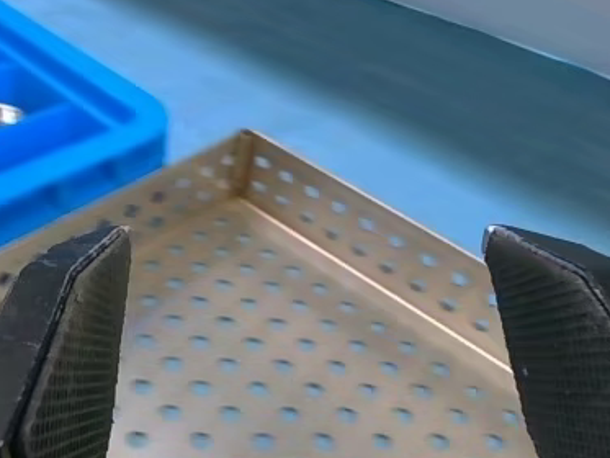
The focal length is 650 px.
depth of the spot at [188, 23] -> about 0.47 m
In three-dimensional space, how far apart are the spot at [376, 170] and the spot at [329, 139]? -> about 0.04 m
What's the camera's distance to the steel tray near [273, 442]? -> about 0.23 m
